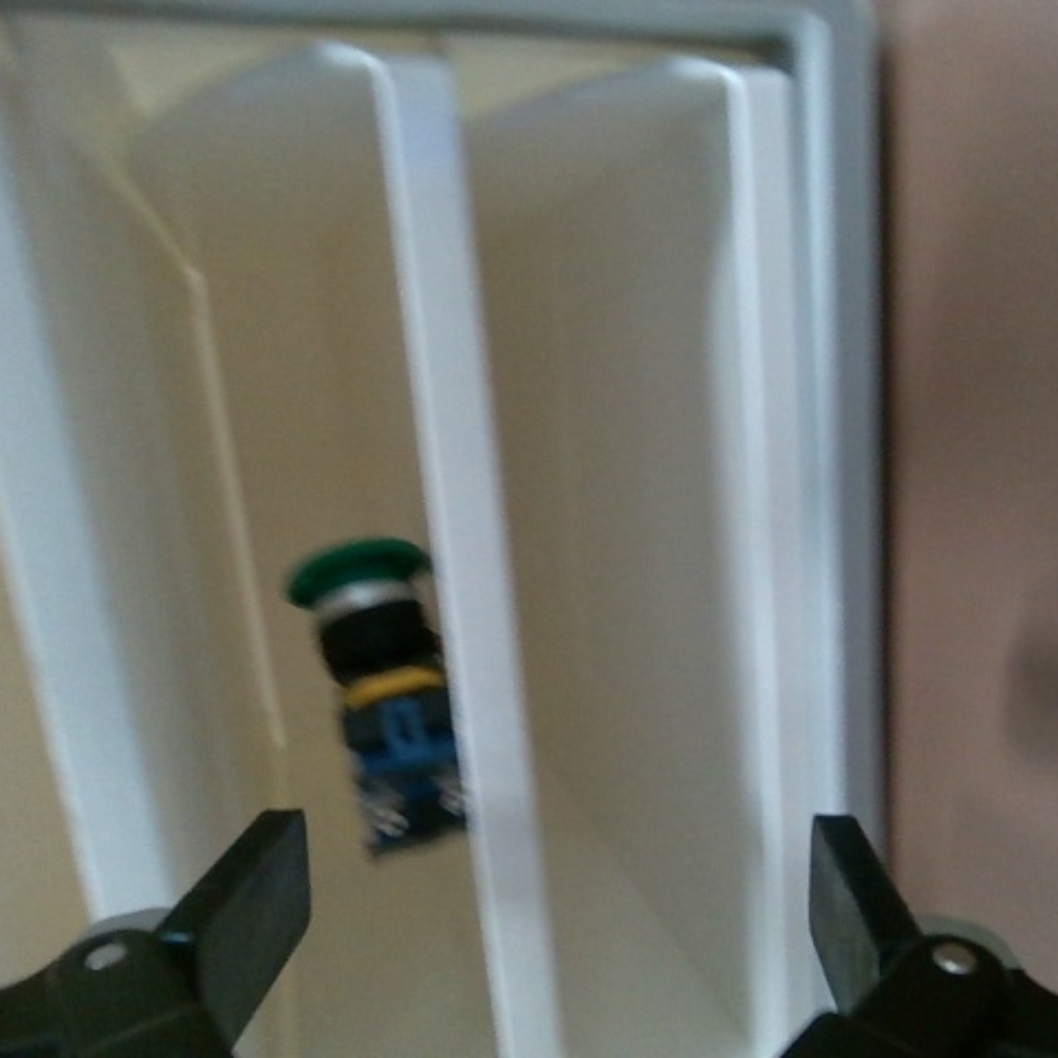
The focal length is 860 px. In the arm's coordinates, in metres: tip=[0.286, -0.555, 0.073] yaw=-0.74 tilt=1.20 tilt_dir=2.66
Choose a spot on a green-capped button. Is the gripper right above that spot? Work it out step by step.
Green-capped button: at (358, 560)
Where the gripper would land: (878, 771)
Gap right in the picture ≈ -0.088 m
Gap up in the picture ≈ 0.036 m
Picture right, in the arm's axes = (cos(yaw), sin(yaw)) = (cos(-0.74), sin(-0.74)) = (0.738, -0.674)
Picture up, in the arm's axes = (-sin(yaw), cos(yaw)) = (0.674, 0.738)
Move = gap right × picture right + gap up × picture up = -0.088 × (0.738, -0.674) + 0.036 × (0.674, 0.738) = (-0.041, 0.086) m
New position = tip + move = (0.286, -0.555) + (-0.041, 0.086) = (0.245, -0.469) m
Distance to move = √((-0.041)² + 0.086²) = 0.095 m
Lined up (within 0.02 m)? 0.095 ≥ 0.02, so no
